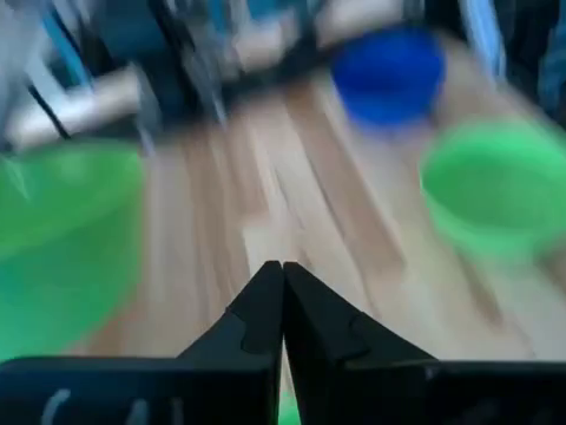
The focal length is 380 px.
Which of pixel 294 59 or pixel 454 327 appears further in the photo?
pixel 294 59

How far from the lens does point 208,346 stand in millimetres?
59

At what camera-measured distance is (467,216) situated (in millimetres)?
314

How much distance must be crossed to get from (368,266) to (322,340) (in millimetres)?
251

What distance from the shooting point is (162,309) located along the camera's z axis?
0.322 meters

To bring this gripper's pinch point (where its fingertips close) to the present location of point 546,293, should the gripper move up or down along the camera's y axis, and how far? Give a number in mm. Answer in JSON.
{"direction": "down", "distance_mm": 35}

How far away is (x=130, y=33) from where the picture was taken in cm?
40.5

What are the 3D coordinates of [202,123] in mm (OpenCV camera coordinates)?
(-101, -110, 469)

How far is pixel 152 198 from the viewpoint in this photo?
0.406 meters

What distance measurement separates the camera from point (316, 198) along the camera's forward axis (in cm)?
36.2

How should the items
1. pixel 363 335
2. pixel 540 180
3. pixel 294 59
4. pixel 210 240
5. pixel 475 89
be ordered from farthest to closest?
pixel 294 59 → pixel 475 89 → pixel 210 240 → pixel 540 180 → pixel 363 335

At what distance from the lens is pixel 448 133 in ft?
1.237

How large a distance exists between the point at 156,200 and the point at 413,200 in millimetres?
257

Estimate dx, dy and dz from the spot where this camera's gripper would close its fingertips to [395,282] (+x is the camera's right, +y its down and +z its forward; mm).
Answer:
(84, 33, 188)

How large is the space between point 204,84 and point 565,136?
1.224 feet

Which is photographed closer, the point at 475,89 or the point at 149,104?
the point at 475,89

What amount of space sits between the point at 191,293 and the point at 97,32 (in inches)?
11.95

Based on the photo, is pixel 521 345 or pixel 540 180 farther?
pixel 540 180

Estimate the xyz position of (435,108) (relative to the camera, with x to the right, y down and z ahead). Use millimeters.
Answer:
(154, -106, 401)

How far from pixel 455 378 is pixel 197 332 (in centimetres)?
29.2

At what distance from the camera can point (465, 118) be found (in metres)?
0.385

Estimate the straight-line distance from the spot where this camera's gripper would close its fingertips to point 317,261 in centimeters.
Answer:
21.5

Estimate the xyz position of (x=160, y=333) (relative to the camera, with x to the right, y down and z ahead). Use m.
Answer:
(-0.102, 0.100, 0.309)

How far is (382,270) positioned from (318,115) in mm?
203

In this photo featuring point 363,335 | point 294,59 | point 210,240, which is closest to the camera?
point 363,335

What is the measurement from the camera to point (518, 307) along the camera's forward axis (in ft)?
0.891

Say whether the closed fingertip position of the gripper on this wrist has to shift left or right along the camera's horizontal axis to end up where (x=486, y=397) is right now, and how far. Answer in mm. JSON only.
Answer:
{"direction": "right", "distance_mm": 18}
